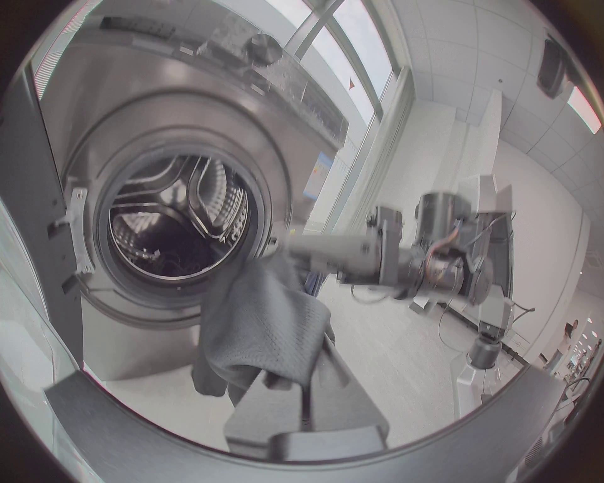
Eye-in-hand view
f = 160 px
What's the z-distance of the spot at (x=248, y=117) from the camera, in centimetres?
I'd say 21.5 centimetres.

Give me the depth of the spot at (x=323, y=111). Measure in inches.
Close to 11.5 inches.

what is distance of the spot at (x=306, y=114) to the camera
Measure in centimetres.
Around 26.8 centimetres.

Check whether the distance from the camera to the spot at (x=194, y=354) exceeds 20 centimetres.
yes

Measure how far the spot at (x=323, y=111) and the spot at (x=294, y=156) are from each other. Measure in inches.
roughly 4.7 inches

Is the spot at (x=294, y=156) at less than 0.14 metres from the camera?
no

